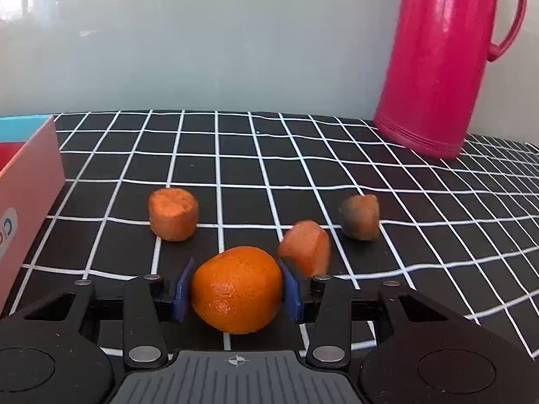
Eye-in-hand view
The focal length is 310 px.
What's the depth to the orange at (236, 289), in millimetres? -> 114
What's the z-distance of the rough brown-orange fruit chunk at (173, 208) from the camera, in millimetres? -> 182
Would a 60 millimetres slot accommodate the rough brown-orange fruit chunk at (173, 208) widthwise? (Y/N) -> Y
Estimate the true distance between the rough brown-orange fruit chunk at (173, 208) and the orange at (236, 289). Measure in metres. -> 0.081
